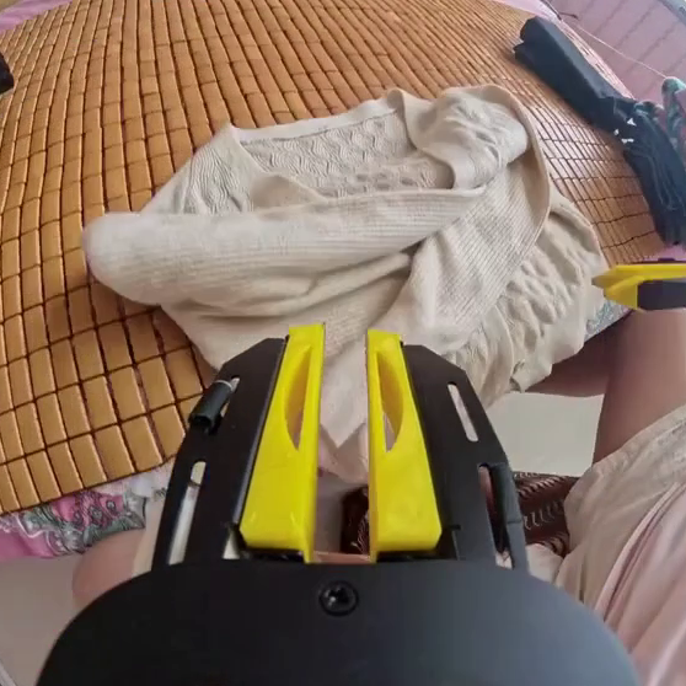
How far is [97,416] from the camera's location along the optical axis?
238mm

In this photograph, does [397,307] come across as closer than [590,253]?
Yes

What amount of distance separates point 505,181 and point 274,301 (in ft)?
1.021

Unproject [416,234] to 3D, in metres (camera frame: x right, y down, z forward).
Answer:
(0.064, -0.095, 0.289)

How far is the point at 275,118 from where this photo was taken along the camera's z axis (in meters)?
0.354

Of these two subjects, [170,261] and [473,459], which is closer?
[473,459]

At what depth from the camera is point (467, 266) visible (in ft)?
1.055

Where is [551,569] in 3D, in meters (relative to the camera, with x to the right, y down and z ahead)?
(0.221, 0.248, 0.285)

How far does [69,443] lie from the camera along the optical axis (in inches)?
8.92

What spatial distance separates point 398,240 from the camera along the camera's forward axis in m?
0.282

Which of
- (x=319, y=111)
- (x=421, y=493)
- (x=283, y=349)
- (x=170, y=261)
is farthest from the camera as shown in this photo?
(x=319, y=111)

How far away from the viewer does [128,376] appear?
252 mm

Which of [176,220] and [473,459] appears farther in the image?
[176,220]

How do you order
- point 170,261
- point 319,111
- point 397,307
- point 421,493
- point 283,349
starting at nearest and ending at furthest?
point 421,493 → point 283,349 → point 170,261 → point 397,307 → point 319,111

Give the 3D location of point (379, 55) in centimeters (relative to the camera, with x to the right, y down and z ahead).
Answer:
(5.4, -45.5, 43.2)

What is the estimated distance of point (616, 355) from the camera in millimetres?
458

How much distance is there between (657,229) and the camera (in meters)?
0.492

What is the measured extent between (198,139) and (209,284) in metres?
0.213

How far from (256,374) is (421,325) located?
22.4 centimetres

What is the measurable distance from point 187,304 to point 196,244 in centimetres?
5.8

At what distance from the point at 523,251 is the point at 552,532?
0.353m

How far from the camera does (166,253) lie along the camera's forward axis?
0.687 feet

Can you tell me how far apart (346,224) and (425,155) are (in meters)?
0.157
